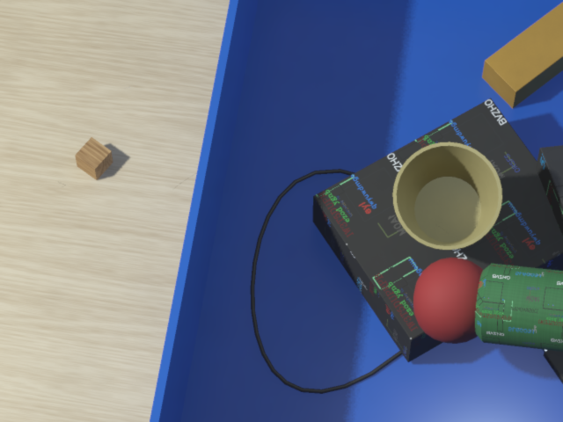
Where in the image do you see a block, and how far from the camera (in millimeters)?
[94, 158], 2054 millimeters

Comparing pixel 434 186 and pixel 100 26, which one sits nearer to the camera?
pixel 434 186

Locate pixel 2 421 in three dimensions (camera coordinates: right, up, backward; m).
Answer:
(-0.242, -0.183, -1.974)

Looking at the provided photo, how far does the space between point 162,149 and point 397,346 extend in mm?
287

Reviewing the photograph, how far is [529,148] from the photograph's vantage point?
2081mm

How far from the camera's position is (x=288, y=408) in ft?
6.48

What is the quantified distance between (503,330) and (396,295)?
0.487ft

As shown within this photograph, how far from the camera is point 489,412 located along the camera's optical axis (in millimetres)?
1974

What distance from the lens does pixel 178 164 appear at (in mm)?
2078

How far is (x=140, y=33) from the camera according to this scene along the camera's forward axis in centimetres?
213.5

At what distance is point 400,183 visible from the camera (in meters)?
1.92

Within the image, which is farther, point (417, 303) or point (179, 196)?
point (179, 196)

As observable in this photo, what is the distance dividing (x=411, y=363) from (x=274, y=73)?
31.2 centimetres

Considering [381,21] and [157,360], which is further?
[381,21]

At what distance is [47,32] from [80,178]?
0.509ft

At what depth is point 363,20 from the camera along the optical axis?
84.15 inches

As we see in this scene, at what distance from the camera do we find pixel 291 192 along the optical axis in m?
2.06

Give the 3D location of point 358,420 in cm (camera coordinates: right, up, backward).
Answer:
(6.7, -18.2, -197.1)
